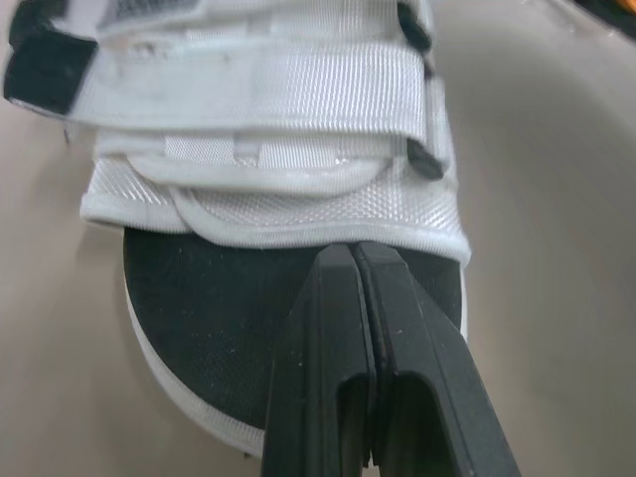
<question>how far between pixel (x=138, y=259) and the footbed at pixel (x=230, y=318)
Use centimetres. Number only.</question>
<answer>3.1</answer>
<question>Would the footbed at pixel (x=230, y=318) be more than 4cm from the camera in this shot?</question>
<answer>Yes</answer>
<question>How far apart are pixel (x=389, y=254) and pixel (x=207, y=39) in real space, point to point, in centimetres? Number only.</question>
<answer>8.9</answer>
<question>Give the depth of pixel (x=138, y=259) relative to the camera. Use centimetres. Number only.</question>
<answer>10.4</answer>
<question>Is pixel (x=512, y=299) nearer to the point the photo was taken from than pixel (x=389, y=254)?</question>
<answer>No</answer>
